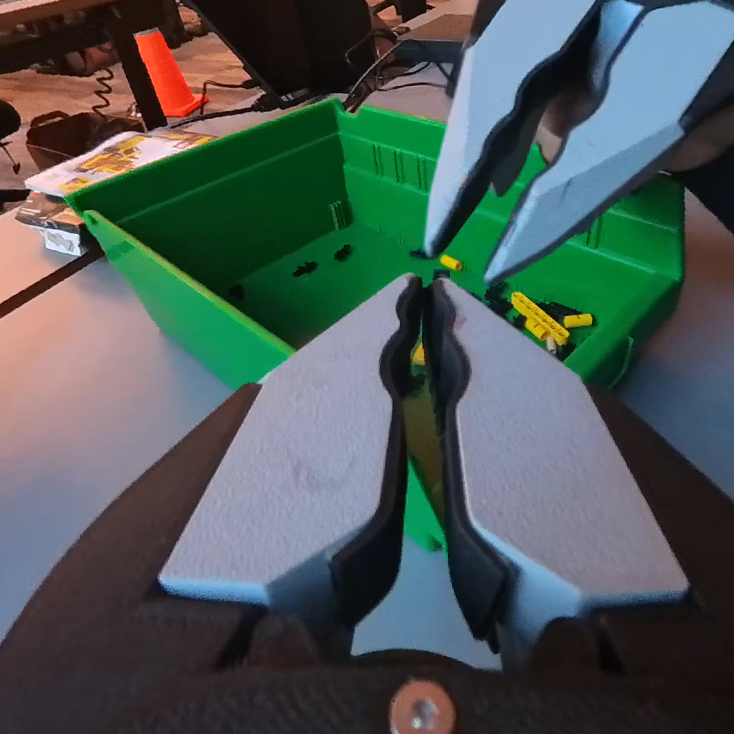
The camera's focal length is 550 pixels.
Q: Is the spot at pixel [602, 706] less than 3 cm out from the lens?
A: no
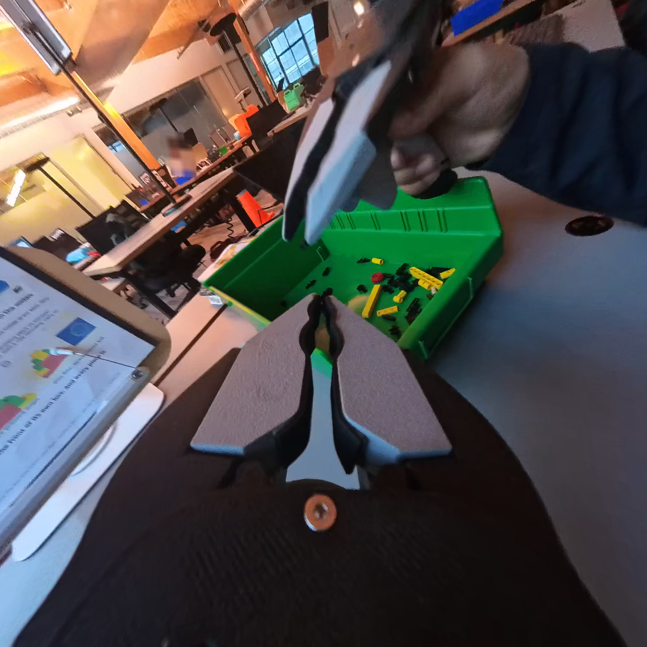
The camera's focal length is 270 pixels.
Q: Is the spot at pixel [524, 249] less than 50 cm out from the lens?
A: yes
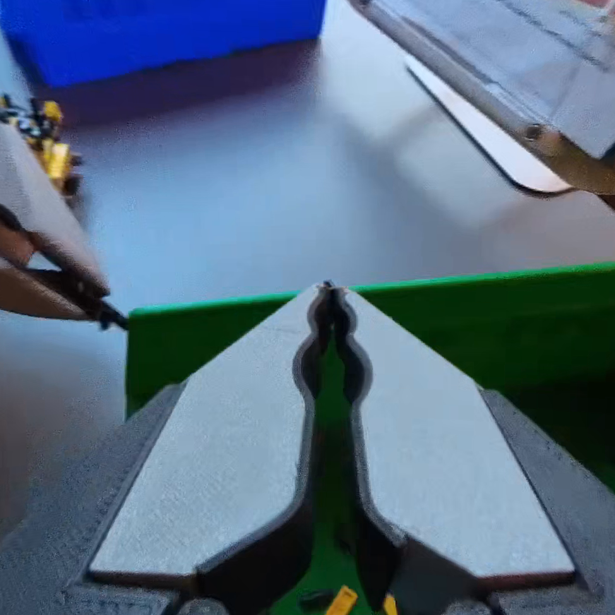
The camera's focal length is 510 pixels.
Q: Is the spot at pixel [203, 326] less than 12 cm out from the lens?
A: no
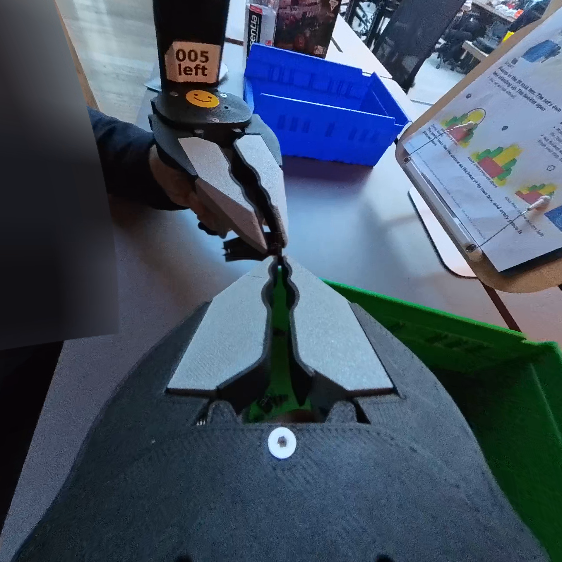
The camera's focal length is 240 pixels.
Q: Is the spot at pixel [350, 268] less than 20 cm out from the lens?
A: no
